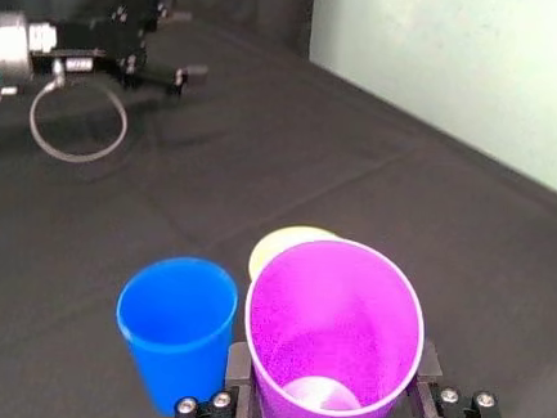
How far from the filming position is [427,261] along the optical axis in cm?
43.0

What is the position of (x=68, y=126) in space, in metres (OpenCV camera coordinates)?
(-0.236, -0.093, 0.577)

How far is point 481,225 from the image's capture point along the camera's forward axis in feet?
1.544

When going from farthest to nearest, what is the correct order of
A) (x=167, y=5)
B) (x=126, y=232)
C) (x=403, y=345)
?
(x=167, y=5), (x=126, y=232), (x=403, y=345)

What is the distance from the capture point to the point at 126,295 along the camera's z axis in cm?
28.3

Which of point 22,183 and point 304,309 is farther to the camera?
point 22,183

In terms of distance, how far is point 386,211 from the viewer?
483mm

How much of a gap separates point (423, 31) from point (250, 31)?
0.314 m

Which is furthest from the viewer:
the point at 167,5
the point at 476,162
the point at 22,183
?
the point at 167,5

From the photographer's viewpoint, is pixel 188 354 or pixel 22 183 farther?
pixel 22 183

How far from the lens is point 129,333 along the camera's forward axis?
10.27 inches

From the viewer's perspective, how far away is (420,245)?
1.463 ft

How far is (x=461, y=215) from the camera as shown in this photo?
48.2 cm

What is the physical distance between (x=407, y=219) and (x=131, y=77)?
28.3cm

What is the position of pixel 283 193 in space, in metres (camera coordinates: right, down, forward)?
(0.005, -0.015, 0.498)

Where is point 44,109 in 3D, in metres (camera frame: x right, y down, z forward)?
(-0.276, -0.117, 0.603)

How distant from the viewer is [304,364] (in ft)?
0.696

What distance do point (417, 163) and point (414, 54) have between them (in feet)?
1.512

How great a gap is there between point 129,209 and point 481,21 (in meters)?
0.645

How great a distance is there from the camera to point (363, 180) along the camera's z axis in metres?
0.520

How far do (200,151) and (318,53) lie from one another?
2.301 ft

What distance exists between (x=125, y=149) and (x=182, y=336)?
0.277 meters
